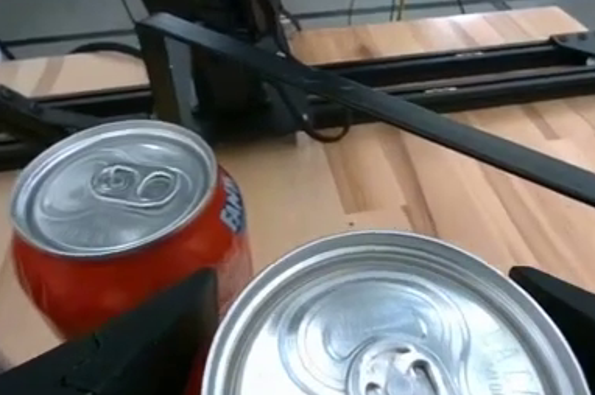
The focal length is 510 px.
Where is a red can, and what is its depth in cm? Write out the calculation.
Pixel: (126, 201)
Endpoints: (12, 245), (242, 202)
Apparent size = √((242 - 12)² + (245 - 202)²) = 234 px
Real size ≈ 6.0 cm
Depth = focal length · real size / apparent size = 510 · 6.0 / 234 = 13.1 cm
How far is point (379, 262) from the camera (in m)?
0.085
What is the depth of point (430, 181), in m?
0.387
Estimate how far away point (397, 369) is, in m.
0.073
